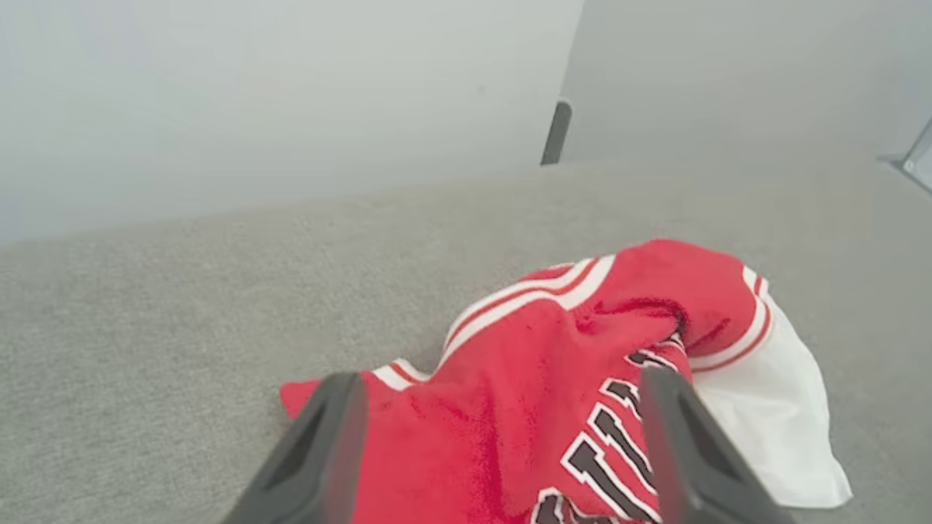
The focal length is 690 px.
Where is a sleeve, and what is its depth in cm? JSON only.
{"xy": [755, 371], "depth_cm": 32.9}
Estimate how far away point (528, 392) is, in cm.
25.0
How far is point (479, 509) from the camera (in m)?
0.24
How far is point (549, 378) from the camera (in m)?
0.25
